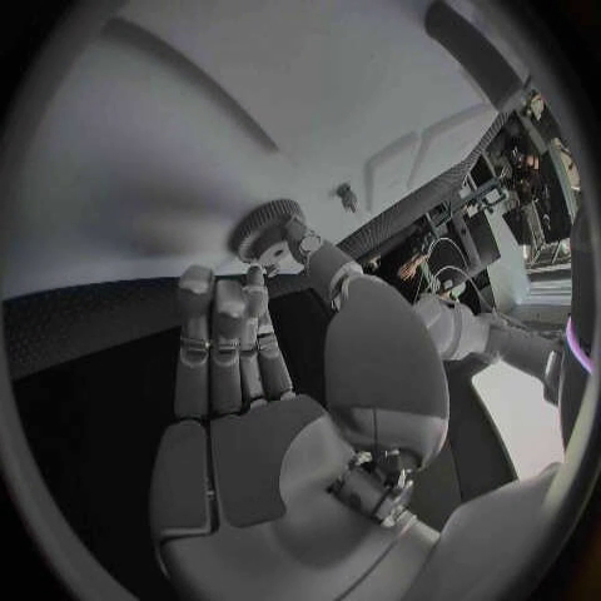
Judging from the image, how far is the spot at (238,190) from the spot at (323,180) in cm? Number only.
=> 6.6
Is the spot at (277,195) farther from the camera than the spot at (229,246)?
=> no
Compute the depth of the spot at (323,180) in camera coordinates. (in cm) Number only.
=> 11.5
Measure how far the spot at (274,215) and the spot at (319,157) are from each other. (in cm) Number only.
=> 4.3
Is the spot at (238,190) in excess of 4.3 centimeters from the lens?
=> yes
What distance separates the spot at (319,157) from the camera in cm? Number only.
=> 9.0
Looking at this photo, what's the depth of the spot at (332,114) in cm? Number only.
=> 6.0
